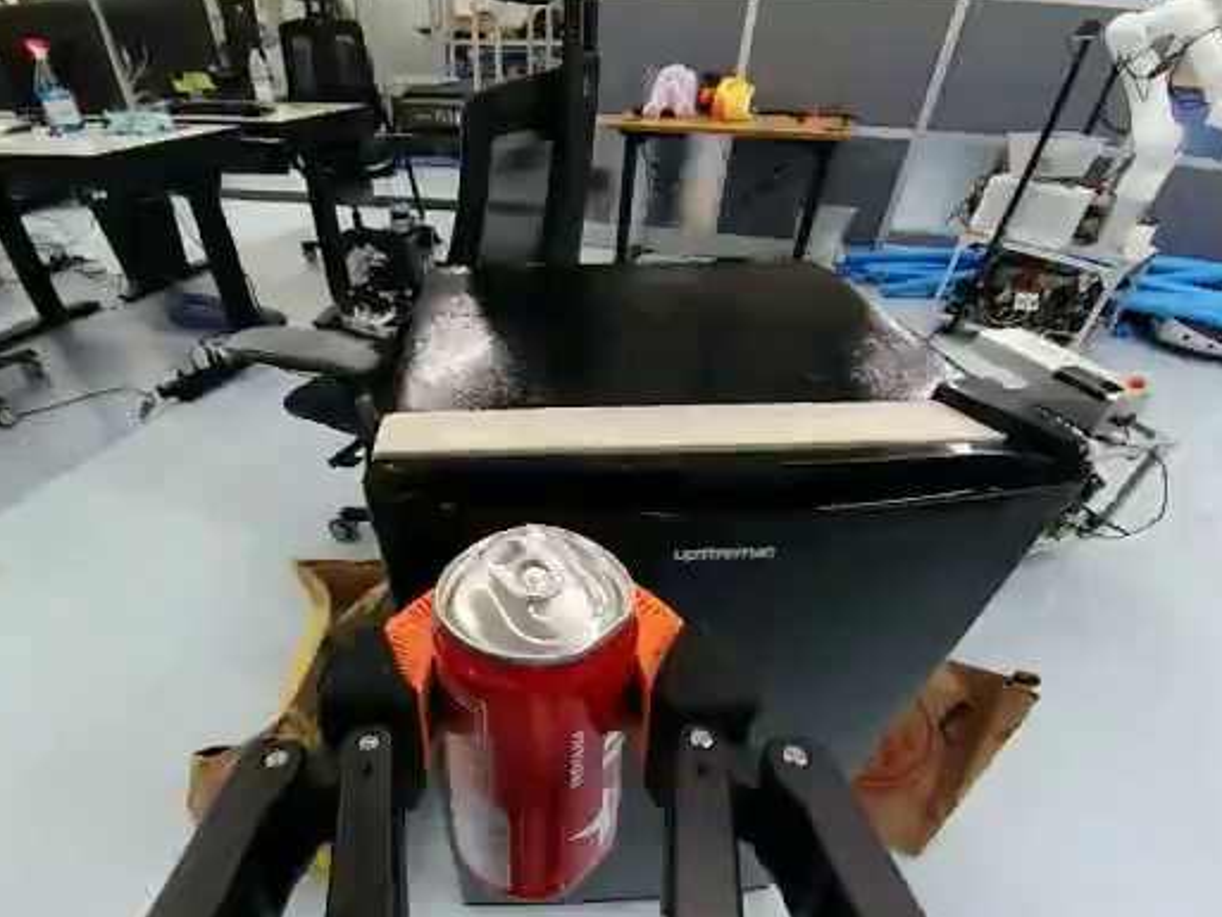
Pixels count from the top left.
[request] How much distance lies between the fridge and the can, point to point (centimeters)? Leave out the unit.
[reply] 35.6
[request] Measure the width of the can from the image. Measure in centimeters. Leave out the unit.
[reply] 4.8
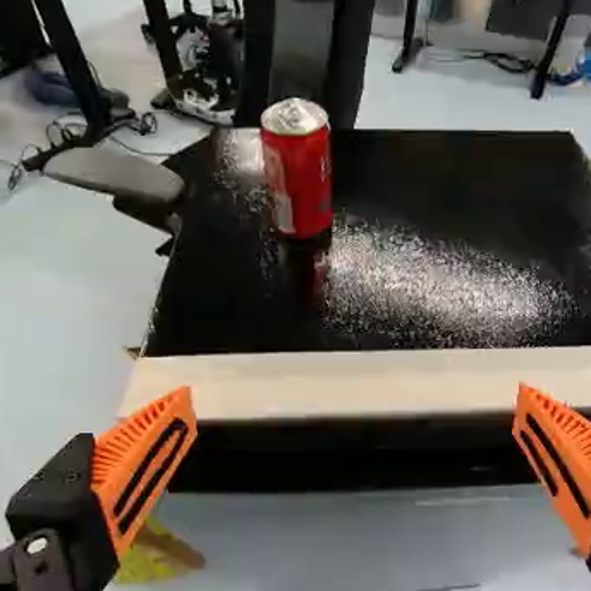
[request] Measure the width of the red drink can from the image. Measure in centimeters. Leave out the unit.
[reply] 5.5
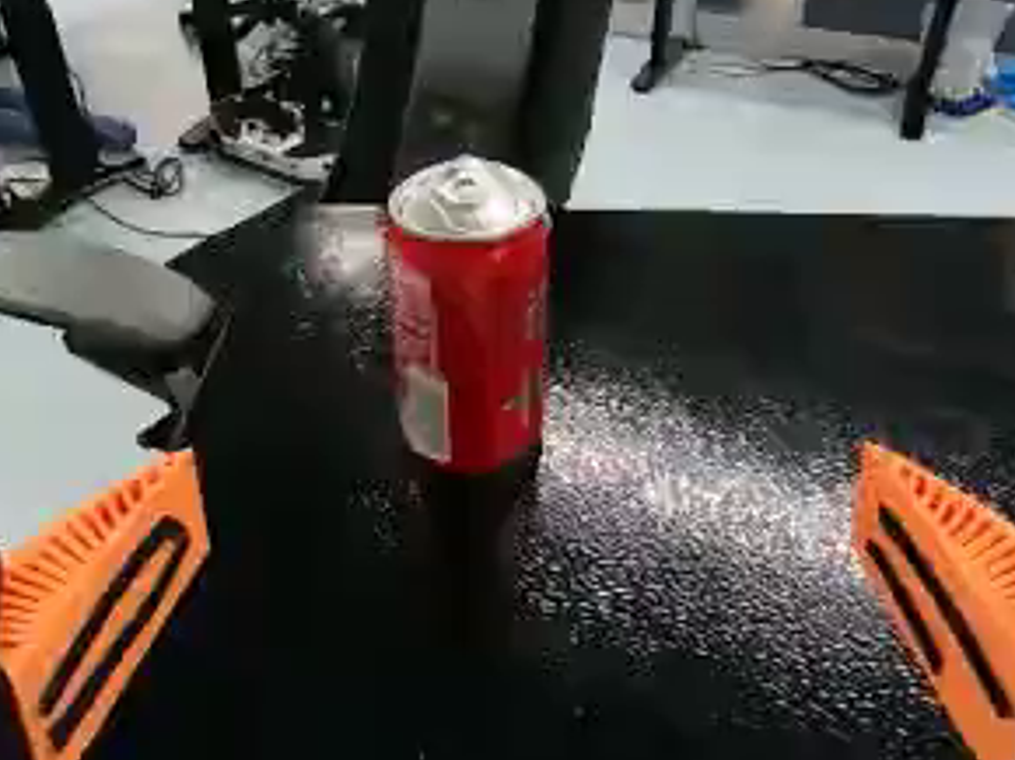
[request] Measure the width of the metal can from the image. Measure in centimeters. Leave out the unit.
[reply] 5.2
